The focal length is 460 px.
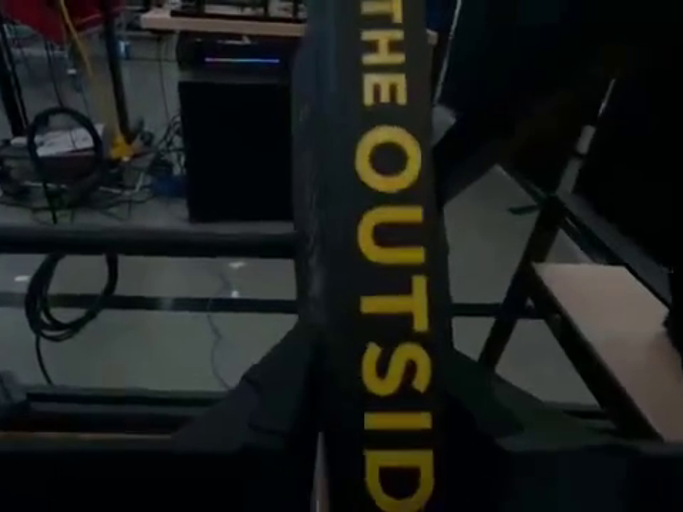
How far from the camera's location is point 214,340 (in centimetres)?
138.2

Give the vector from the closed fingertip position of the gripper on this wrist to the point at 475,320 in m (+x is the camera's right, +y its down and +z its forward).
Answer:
(0.462, 0.205, 1.522)

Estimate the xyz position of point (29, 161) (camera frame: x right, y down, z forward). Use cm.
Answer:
(-139.1, -42.2, 195.0)

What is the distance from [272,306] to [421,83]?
4.918ft

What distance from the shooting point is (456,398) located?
7.1cm

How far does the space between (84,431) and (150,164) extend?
2082 millimetres

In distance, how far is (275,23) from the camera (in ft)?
6.334

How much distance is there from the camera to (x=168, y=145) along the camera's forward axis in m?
2.160

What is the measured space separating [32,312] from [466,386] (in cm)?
126.9

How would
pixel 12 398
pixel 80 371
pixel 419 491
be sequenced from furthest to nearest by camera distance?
pixel 80 371 → pixel 12 398 → pixel 419 491

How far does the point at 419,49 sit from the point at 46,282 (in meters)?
1.240

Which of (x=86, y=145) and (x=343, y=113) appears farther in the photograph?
(x=86, y=145)

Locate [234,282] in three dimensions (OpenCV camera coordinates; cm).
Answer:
(-38.7, 9.4, 163.0)

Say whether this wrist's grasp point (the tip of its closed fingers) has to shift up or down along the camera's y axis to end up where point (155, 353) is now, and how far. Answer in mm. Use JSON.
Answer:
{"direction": "down", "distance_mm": 264}

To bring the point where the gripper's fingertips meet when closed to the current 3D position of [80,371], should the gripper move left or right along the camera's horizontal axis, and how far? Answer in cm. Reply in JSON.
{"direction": "left", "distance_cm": 71.8}

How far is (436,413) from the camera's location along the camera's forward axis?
72mm

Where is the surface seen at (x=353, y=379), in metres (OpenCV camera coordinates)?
(0.002, 0.019, 0.073)

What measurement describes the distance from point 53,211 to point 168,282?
71.4cm

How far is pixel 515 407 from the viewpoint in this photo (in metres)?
0.067

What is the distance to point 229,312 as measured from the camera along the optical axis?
149.7 cm

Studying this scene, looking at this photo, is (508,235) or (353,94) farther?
(508,235)

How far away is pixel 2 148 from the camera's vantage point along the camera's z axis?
196.7 centimetres

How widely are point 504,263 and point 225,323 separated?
116.1cm

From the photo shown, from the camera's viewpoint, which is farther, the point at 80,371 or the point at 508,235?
the point at 508,235

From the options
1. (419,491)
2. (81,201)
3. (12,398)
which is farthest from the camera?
(81,201)

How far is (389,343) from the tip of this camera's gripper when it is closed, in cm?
3.8

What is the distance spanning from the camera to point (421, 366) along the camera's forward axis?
0.072 metres
